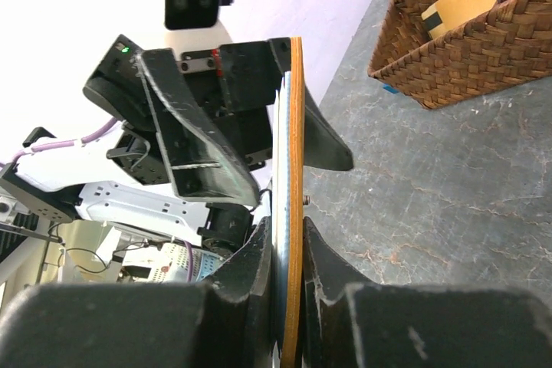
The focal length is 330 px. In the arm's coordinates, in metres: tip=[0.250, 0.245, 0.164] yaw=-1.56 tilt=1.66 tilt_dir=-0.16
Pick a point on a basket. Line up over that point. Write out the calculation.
Basket: at (533, 38)
Spot straight below the gripper: (519, 308)
Offset right in the picture ≈ 0.113 m
Offset up in the picture ≈ 0.109 m
Picture right, in the arm's axes = (cos(yaw), sin(yaw)) = (cos(-1.56), sin(-1.56)) = (0.011, -1.000)
Picture up, in the arm's axes = (-sin(yaw), cos(yaw)) = (1.000, 0.011)
Move = offset right × picture right + offset up × picture up = 0.113 × (0.011, -1.000) + 0.109 × (1.000, 0.011) = (0.110, -0.112) m
Goal = tip + move = (0.250, 0.245) + (0.110, -0.112) = (0.360, 0.133) m
Length of the move = √(0.110² + (-0.112)²) = 0.157 m
Lined up already (within 0.02 m)? 0.157 ≥ 0.02, so no
